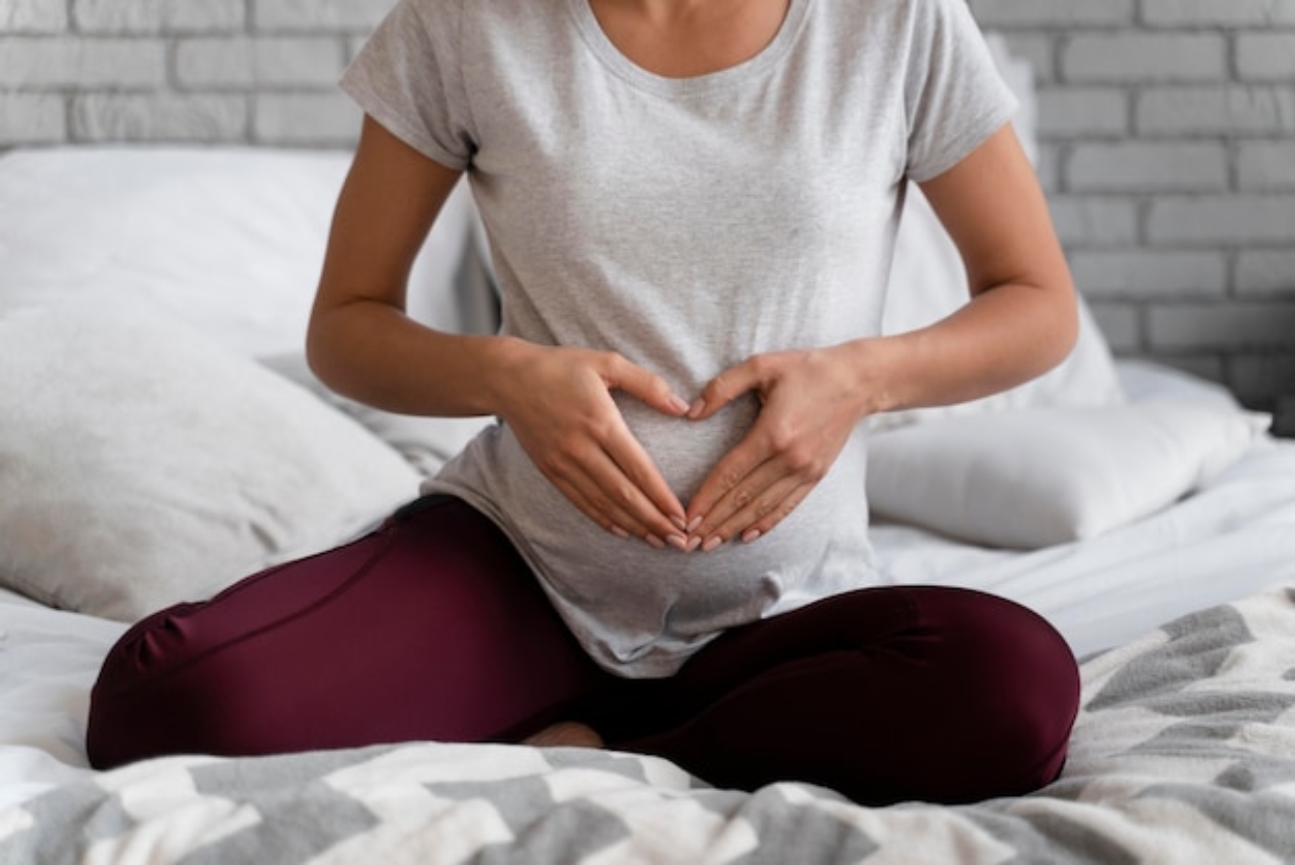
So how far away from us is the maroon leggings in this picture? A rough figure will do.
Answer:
219 cm
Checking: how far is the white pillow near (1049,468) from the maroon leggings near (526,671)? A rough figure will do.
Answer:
83 cm
